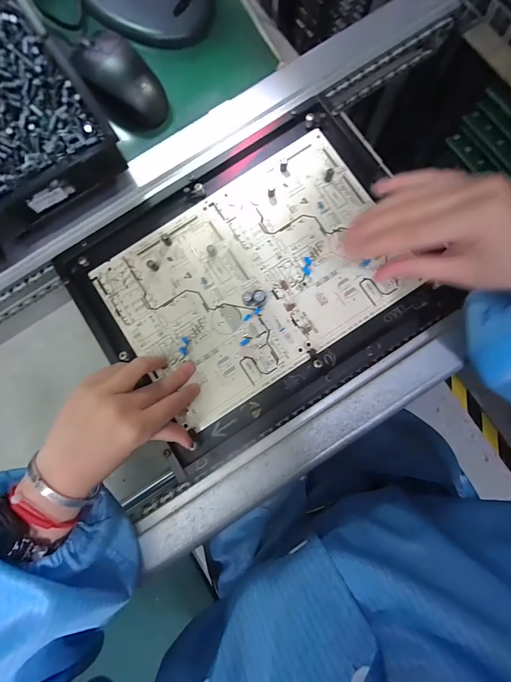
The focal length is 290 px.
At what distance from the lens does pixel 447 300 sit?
284 millimetres

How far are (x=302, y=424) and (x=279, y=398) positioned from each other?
0.03 m

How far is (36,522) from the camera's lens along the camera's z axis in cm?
20.9

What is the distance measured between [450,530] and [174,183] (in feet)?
1.36

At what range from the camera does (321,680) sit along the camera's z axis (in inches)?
7.13

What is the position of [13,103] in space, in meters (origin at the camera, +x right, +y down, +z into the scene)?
(-0.237, -0.233, 0.288)

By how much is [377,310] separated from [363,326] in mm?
21

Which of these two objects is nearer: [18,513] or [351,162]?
[18,513]

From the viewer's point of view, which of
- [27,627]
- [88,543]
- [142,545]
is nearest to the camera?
[27,627]

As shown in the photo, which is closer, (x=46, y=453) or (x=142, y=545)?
(x=46, y=453)

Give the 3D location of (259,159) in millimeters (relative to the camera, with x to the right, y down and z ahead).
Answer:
(5, -197, 318)

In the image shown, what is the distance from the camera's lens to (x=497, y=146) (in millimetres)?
427

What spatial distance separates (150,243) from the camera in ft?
1.01

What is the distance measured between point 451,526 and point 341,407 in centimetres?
13.2

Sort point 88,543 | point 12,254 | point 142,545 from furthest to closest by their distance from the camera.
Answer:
point 12,254
point 142,545
point 88,543

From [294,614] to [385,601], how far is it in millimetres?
64

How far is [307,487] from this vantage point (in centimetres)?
39.5

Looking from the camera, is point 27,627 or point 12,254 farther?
point 12,254

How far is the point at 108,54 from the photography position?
29.2 cm

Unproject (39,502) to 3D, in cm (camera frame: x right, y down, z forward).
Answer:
(-15.6, 11.7, 21.2)

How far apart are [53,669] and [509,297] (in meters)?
0.42

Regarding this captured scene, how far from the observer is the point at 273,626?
0.675 ft

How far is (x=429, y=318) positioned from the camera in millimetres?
291
